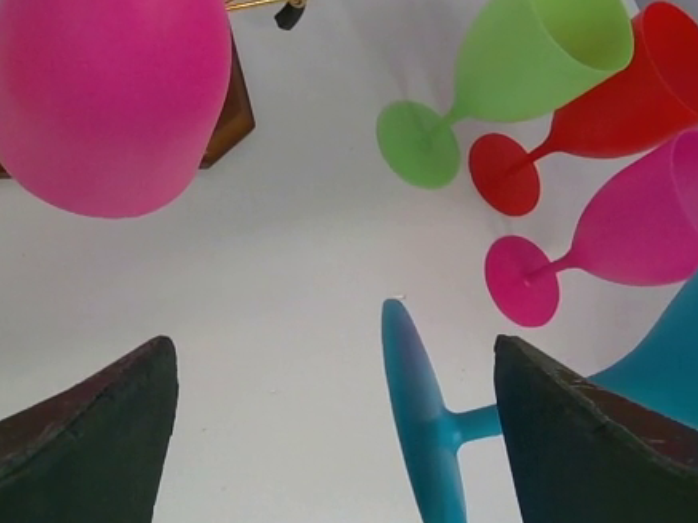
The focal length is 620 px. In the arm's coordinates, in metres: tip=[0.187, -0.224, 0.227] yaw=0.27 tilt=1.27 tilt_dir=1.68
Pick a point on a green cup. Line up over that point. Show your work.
Green cup: pixel (579, 23)
Going straight down, the gripper lands at: (151, 438)
Gap right in the picture: about 0.205 m
Gap up in the picture: about 0.242 m
Picture right, in the arm's axes = (cos(yaw), sin(yaw)) = (cos(0.27), sin(0.27)) = (0.964, 0.267)
Picture up, in the arm's axes = (-sin(yaw), cos(yaw)) = (-0.267, 0.964)
Move = gap right * picture right + gap up * picture up = 0.205 * (0.964, 0.267) + 0.242 * (-0.267, 0.964) = (0.133, 0.288) m
Goal = tip + move = (0.187, -0.224) + (0.133, 0.288) = (0.320, 0.064) m
Length of the move = sqrt(0.133^2 + 0.288^2) = 0.317 m
Already lined up (within 0.02 m)? 0.317 >= 0.02, so no
